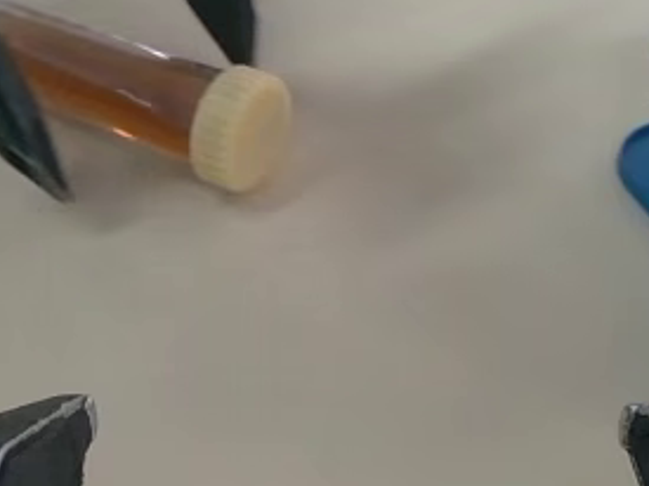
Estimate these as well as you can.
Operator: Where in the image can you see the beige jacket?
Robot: I can't answer that: there isn't a beige jacket in the photo.
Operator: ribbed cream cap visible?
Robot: yes
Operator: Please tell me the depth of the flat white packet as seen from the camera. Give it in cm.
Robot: There isn't a flat white packet in this view.
